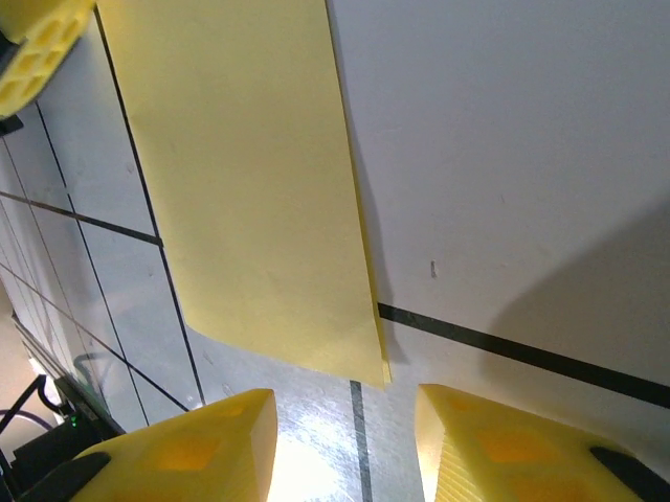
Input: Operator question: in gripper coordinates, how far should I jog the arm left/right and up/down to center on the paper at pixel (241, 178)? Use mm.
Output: 29 millimetres to the left, 40 millimetres up.
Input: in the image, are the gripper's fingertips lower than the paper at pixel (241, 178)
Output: Yes.
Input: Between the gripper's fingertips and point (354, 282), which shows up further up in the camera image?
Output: Point (354, 282).
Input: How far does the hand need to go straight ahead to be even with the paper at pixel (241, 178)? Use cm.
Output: Approx. 4.7 centimetres.
